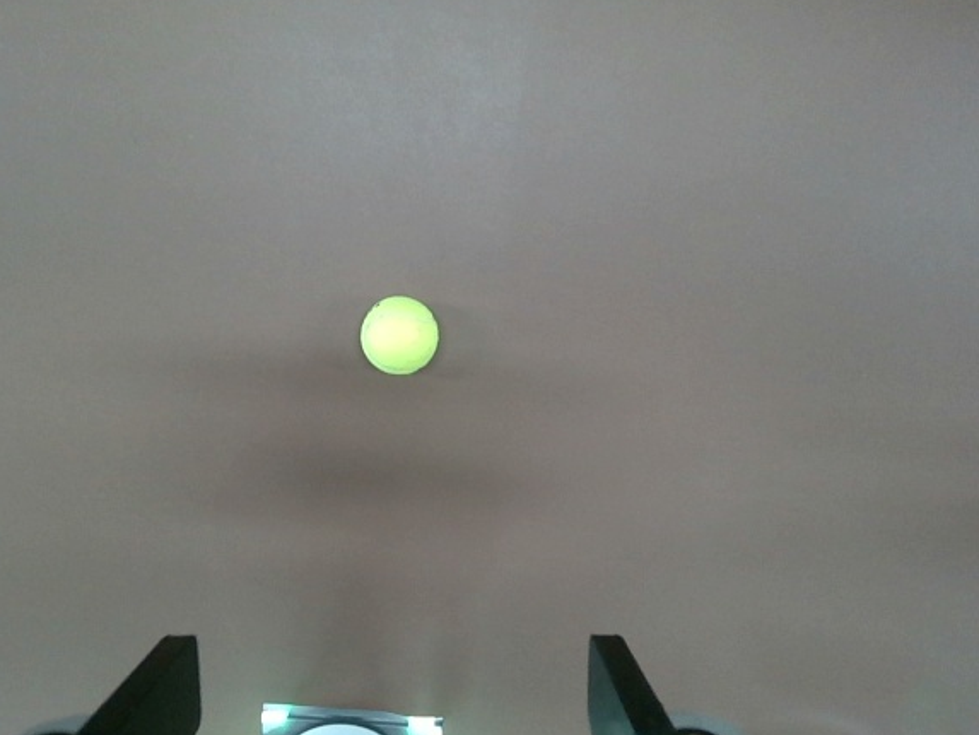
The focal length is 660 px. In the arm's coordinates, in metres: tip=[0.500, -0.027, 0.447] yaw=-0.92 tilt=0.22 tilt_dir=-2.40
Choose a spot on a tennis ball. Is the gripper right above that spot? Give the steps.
Tennis ball: at (400, 332)
Where the gripper would land: (413, 323)
Error right in the picture ≈ -0.011 m
Error up in the picture ≈ -0.007 m
Picture right, in the arm's axes = (cos(yaw), sin(yaw)) = (cos(-0.92), sin(-0.92)) = (0.606, -0.796)
Picture up, in the arm's axes = (-sin(yaw), cos(yaw)) = (0.796, 0.606)
Move = error right · picture right + error up · picture up = -0.011 · (0.606, -0.796) + (-0.007) · (0.796, 0.606) = (-0.012, 0.005) m
New position = tip + move = (0.500, -0.027) + (-0.012, 0.005) = (0.488, -0.022) m
Length of the move = √((-0.012)² + 0.005²) = 0.013 m
Lined up (within 0.02 m)? 0.013 < 0.02, so yes
